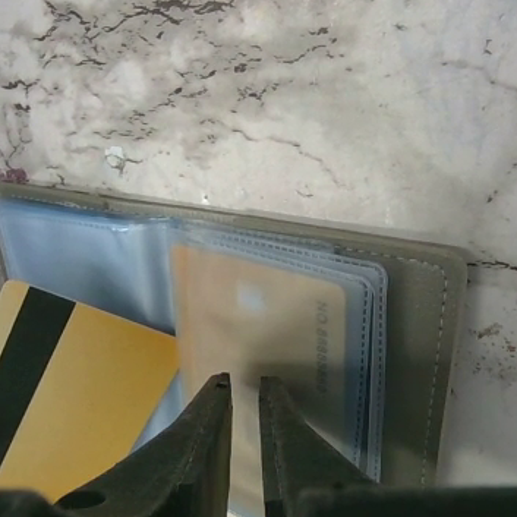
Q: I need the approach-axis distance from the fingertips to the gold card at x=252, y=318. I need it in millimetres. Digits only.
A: 14
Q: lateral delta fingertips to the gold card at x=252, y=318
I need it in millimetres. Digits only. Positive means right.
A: +2
